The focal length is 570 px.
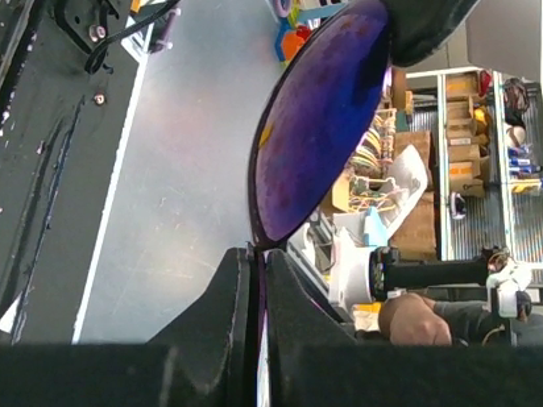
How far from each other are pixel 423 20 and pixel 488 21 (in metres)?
1.072

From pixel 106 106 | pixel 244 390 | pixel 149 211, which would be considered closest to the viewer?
pixel 244 390

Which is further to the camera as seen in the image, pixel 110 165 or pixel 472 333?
pixel 472 333

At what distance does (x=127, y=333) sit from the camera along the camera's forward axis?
497 mm

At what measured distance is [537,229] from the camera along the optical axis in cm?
355.1

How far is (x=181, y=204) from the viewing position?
598 mm

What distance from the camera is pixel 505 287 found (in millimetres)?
954

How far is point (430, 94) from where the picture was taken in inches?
154.47

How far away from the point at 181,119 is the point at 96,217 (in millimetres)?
184

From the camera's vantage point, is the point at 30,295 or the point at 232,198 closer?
the point at 30,295

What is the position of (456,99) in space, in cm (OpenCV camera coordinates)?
(128.4, -72.5, 391.1)

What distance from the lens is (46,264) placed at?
406 mm

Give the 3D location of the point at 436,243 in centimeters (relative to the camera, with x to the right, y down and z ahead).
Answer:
(106.5, 25.2, 367.1)

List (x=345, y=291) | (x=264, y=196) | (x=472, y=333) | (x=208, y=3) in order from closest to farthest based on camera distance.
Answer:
(x=264, y=196), (x=208, y=3), (x=472, y=333), (x=345, y=291)

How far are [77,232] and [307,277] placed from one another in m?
0.544

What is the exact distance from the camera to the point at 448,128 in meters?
3.879

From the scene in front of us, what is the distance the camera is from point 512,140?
379.4 centimetres

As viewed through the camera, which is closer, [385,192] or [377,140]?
[385,192]

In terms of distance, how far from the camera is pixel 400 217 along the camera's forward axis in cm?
318.5

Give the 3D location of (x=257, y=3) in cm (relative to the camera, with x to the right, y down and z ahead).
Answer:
(-2.1, -29.9, 83.3)

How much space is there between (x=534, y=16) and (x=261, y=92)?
50.4 cm

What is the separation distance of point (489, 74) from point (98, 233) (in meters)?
3.883

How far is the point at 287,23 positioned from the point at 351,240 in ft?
1.435
